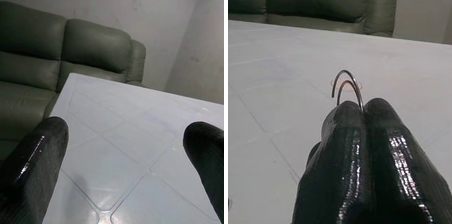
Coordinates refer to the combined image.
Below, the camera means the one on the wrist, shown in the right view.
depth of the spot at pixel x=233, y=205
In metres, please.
I'd estimate 0.203 m.
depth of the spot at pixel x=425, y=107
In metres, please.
I'd estimate 0.396 m.
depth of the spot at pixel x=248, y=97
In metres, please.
I'd estimate 0.359 m.
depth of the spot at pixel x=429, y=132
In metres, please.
I'd estimate 0.332 m.
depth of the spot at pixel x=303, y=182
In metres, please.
I'd estimate 0.066 m.
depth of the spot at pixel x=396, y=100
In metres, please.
I'd estimate 0.405 m.
